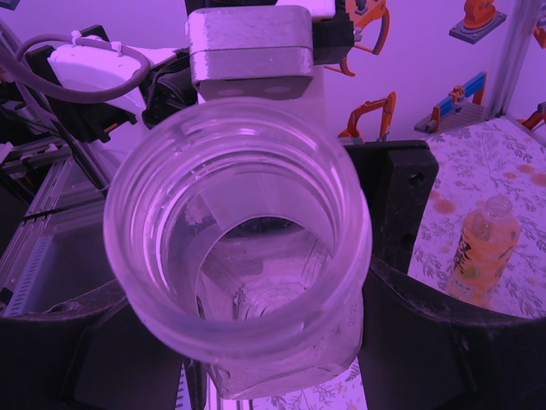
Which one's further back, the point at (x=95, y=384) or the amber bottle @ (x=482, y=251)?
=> the amber bottle @ (x=482, y=251)
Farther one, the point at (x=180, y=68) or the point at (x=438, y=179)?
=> the point at (x=438, y=179)
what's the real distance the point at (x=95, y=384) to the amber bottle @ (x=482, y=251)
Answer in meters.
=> 0.457 metres
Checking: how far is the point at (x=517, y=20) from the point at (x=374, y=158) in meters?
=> 0.836 metres
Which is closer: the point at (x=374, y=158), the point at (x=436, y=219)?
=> the point at (x=374, y=158)
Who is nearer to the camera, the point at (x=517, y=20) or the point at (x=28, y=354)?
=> the point at (x=28, y=354)
